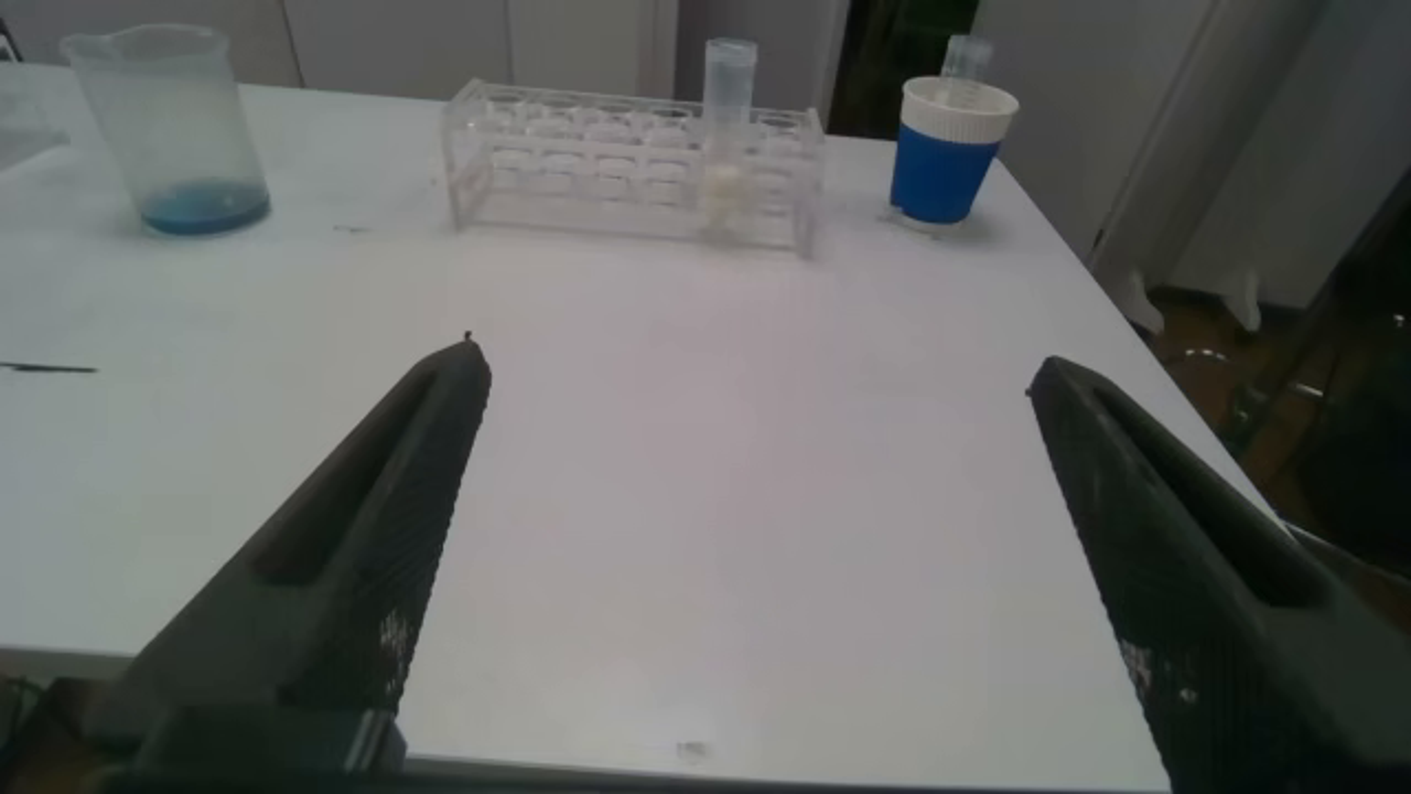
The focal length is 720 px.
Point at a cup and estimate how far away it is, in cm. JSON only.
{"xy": [957, 111], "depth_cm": 45.7}
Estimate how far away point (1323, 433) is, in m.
1.29
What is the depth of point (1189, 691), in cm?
7.9
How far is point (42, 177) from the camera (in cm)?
48.0
